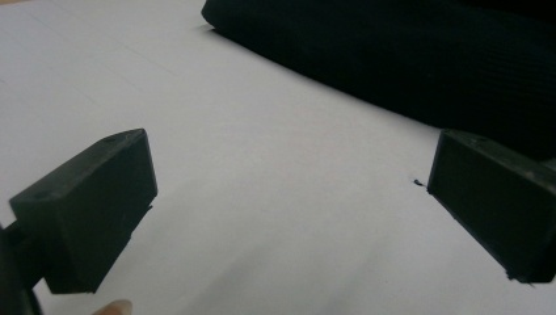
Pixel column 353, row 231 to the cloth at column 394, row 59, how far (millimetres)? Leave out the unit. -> 137
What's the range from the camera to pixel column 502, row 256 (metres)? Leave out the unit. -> 0.064
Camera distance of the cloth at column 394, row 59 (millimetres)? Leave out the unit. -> 208
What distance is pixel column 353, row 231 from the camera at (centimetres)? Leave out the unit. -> 13.9
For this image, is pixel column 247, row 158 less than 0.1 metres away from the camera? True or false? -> False.
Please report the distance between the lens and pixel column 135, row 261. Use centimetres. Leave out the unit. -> 11.8
